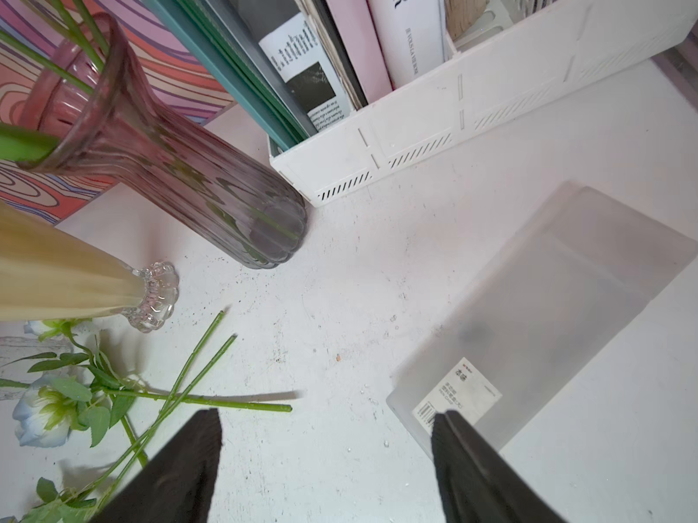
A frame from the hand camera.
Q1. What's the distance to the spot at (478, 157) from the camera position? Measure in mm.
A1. 285

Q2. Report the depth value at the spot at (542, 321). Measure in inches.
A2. 8.7

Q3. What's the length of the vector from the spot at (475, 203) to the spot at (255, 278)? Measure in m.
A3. 0.250

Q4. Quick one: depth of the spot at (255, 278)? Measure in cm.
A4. 34.9

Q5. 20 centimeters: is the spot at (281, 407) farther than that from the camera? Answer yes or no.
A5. Yes

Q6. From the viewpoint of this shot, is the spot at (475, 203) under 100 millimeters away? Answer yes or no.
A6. No

